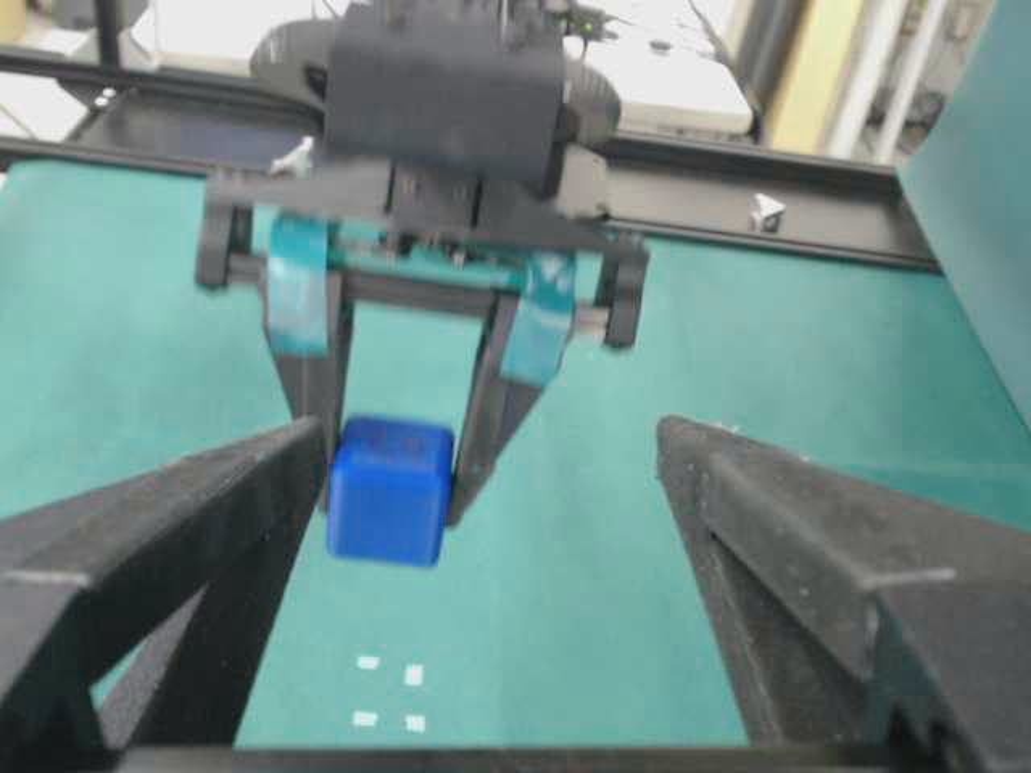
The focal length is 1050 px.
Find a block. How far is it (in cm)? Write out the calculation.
Position in the image: (387, 490)
Opposite edges: (381, 561), (398, 418)
Size in pixels = √((398 - 381)² + (561 - 418)²) = 144 px
Real size ≈ 3.8 cm
Distance from the camera = focal length × real size / size in pixels = 1050 × 3.8 / 144 = 27.7 cm
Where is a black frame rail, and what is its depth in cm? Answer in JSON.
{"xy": [757, 242], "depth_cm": 75.9}
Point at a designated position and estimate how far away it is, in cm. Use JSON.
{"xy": [387, 691], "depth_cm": 43.2}
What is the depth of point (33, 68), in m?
0.822
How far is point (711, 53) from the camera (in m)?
1.162
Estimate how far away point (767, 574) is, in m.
0.113
